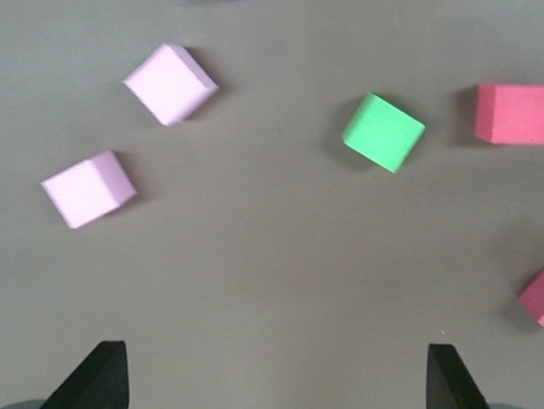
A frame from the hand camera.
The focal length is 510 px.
grip width for the pink block seen at (90,188): 8.1 cm
